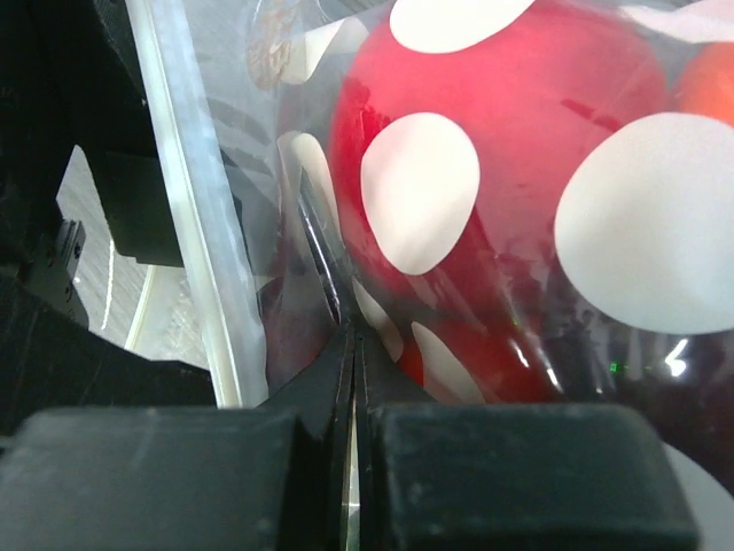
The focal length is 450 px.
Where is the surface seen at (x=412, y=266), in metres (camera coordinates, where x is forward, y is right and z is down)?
(0.093, 0.011, -0.003)

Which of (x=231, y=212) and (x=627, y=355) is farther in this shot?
(x=231, y=212)

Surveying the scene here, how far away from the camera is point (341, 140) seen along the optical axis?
0.098m

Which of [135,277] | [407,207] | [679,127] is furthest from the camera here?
[135,277]

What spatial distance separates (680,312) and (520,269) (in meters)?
0.024

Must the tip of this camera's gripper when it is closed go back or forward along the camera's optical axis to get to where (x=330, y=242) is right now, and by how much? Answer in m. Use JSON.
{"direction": "back", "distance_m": 0.031}

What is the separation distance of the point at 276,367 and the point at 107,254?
0.175 m

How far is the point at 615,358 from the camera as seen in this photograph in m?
0.074

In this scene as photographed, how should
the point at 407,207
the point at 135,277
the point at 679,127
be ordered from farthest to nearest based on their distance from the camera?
the point at 135,277
the point at 407,207
the point at 679,127

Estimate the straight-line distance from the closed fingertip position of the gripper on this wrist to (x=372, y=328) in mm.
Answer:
31

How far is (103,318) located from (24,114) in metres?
0.166

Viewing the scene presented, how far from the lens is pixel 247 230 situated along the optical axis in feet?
0.339

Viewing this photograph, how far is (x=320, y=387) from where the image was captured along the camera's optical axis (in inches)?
3.58

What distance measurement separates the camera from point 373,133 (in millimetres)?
93

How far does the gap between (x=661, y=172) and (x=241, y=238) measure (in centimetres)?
8.0

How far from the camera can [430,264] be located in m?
0.090

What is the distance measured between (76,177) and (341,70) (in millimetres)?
194

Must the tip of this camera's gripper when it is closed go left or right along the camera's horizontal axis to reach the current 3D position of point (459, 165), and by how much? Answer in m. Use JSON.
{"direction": "right", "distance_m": 0.020}

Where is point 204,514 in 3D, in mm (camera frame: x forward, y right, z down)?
(30, -10, 16)

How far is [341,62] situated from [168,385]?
82 millimetres

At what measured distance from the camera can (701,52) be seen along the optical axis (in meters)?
0.069

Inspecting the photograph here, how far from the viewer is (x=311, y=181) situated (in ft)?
0.379

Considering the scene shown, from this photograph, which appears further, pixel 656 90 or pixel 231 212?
pixel 231 212

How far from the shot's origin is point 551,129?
7.5cm

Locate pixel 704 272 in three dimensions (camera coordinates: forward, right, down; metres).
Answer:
(0.065, 0.050, -0.001)

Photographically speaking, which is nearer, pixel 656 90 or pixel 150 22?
pixel 656 90

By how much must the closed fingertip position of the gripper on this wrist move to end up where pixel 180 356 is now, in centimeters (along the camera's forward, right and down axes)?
(6.8, -8.5, 1.9)
